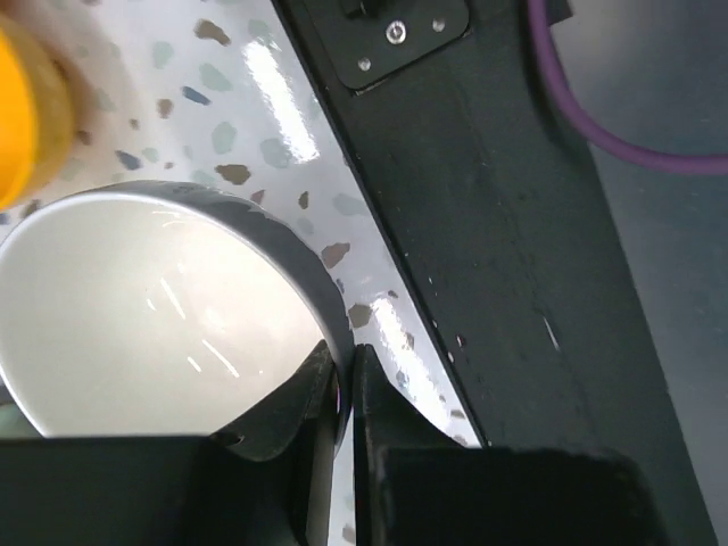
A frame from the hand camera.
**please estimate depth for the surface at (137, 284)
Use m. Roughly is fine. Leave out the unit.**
0.15

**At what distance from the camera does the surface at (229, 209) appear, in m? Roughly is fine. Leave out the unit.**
0.12

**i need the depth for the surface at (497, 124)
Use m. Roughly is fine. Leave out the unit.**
0.23

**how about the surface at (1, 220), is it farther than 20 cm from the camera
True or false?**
true

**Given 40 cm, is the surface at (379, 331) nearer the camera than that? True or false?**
true

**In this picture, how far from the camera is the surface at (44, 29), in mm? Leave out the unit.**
244

